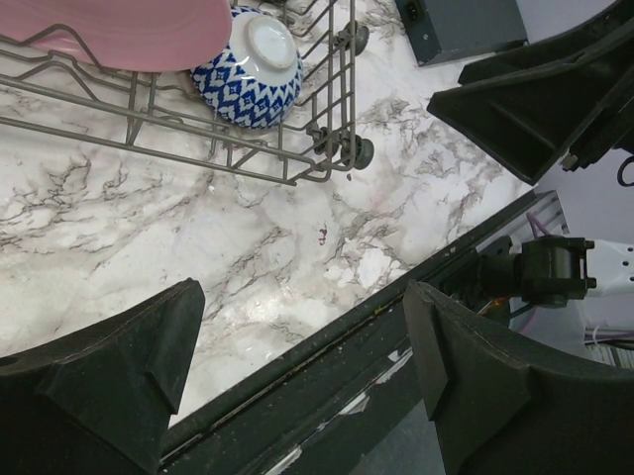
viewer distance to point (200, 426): 0.334 m.
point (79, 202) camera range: 0.300 m.
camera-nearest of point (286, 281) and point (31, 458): Point (31, 458).
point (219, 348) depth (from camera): 0.350 m.
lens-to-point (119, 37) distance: 0.294 m.
